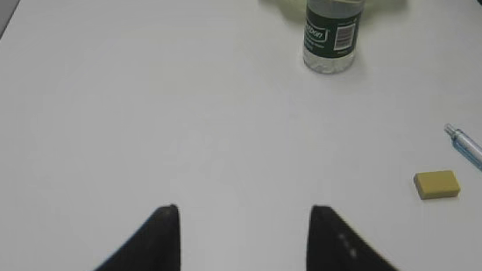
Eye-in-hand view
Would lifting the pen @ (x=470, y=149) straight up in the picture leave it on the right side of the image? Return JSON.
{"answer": "yes"}
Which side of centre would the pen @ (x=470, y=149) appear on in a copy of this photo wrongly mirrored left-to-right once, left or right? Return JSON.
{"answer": "left"}
